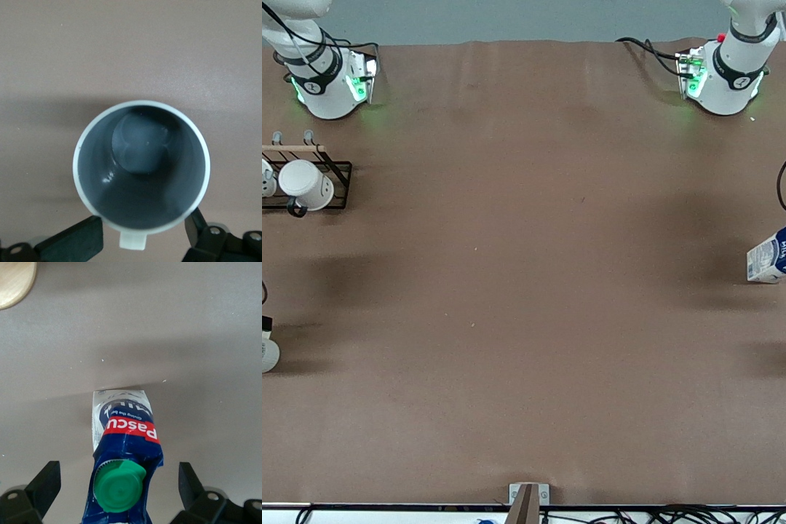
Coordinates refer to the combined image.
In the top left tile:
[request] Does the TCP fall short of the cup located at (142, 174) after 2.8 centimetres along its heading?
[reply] yes
